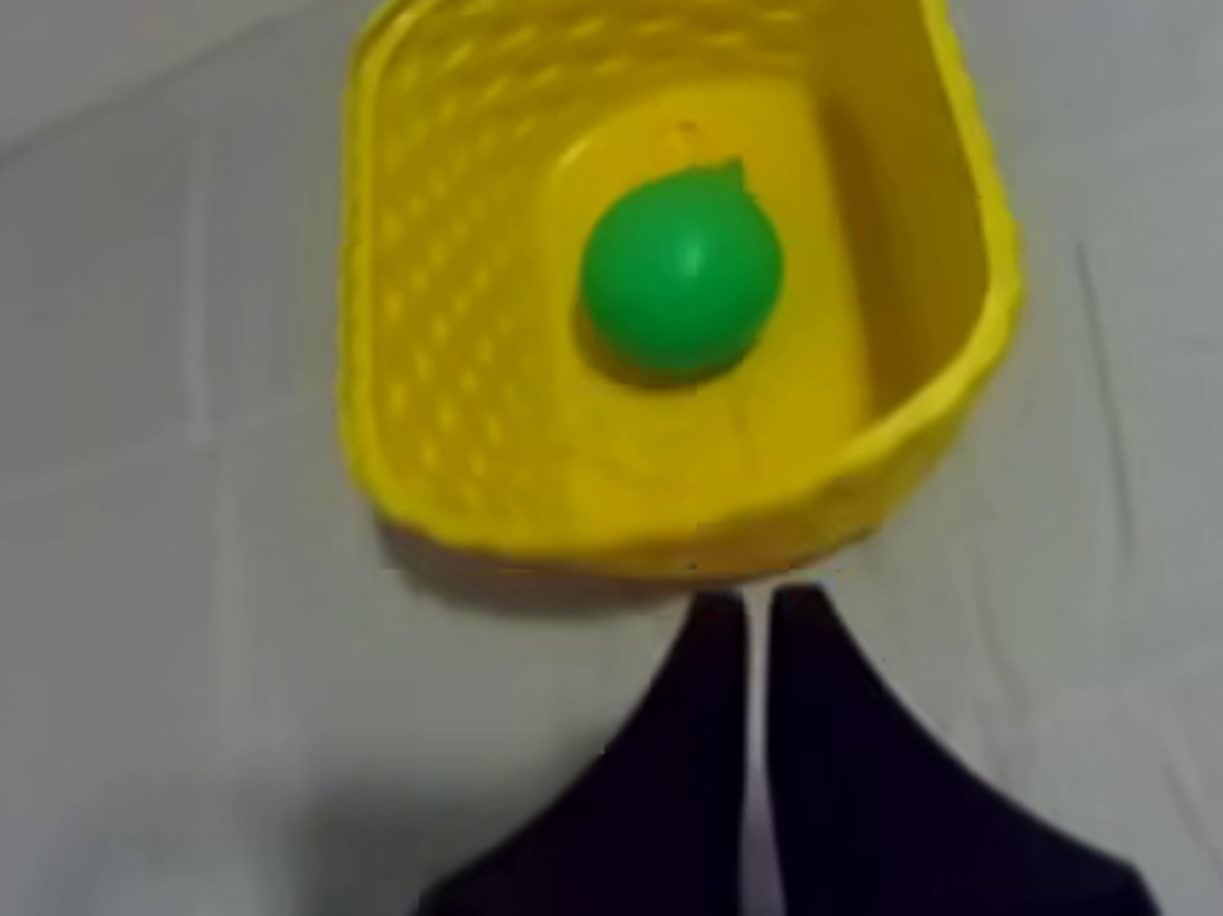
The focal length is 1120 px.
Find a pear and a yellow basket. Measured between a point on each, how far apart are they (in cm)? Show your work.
Pear: at (683, 267), depth ≈ 38.1 cm
Yellow basket: at (943, 145), depth ≈ 31.5 cm
Gap in the image plane ≈ 8.3 cm
Depth gap = 38.1 - 31.5 = 6.6 cm
Distance = √(gap in the image plane² + depth gap²) = √(8.3² + 6.6²) = 10.6 cm
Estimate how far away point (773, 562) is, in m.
0.344
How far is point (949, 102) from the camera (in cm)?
30.3
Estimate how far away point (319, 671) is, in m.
0.398
